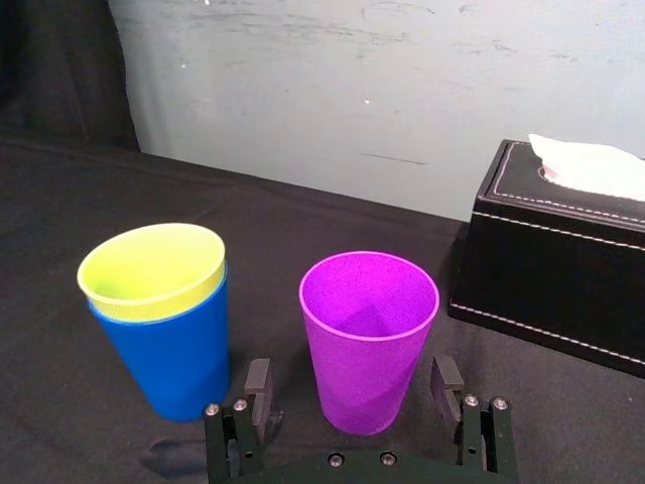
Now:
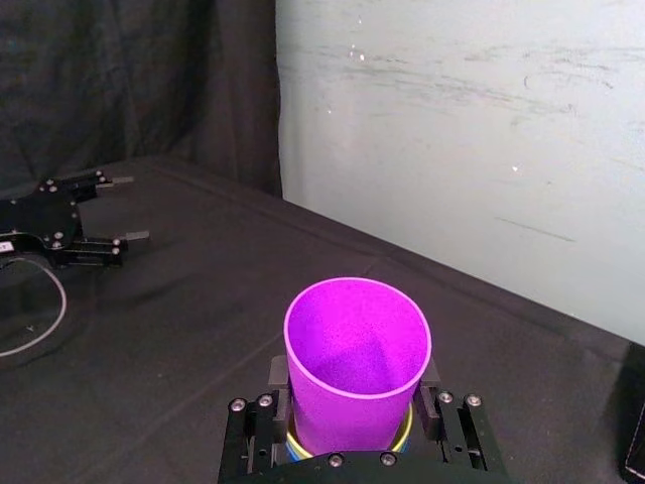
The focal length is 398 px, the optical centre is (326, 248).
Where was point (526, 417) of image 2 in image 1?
hidden
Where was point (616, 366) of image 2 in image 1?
[450, 240]
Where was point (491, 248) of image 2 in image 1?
[358, 184]
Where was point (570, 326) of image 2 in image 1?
[415, 217]
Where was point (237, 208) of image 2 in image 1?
[81, 163]
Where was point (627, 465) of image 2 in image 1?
[451, 302]
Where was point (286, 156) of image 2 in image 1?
[146, 122]
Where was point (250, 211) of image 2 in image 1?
[96, 164]
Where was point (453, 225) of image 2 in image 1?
[321, 168]
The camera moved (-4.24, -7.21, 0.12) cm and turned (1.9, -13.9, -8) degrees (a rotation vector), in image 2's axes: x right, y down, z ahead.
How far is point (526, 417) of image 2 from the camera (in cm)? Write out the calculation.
Match in image 1: hidden, so can't triangulate
Depth ~ 28.9 cm
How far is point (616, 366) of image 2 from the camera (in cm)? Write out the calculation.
Match in image 1: (450, 240)
Lens distortion: small
With the camera's turn undone = (450, 240) rotated by (-1.9, 13.9, 8) degrees = (566, 280)
Disparity in y = 280 - 366 = -86 px
Pixels from centre = 280 - 248 = 32 px
Depth = (focal length * move down - pixels from centre * move ahead) / disparity = (398 * (-7.21) - 32 * 0.12) / (-86) = (-2869.58 - 3.84) / (-86) = -2873.42 / (-86) = 33.4 cm
